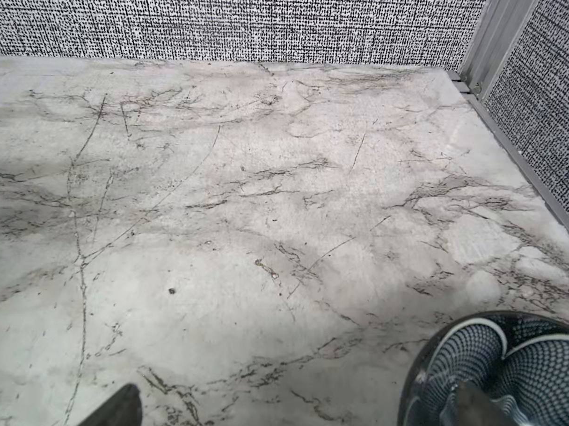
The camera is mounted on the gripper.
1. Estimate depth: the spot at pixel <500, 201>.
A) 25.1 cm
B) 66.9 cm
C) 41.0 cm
A
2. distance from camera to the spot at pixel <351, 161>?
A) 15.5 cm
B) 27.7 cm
B
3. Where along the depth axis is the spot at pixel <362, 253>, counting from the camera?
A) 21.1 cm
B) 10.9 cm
A
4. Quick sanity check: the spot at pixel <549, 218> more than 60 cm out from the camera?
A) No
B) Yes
A
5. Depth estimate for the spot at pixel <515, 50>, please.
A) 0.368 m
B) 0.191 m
A
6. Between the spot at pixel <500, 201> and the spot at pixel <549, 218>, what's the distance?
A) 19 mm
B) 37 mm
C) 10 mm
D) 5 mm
B
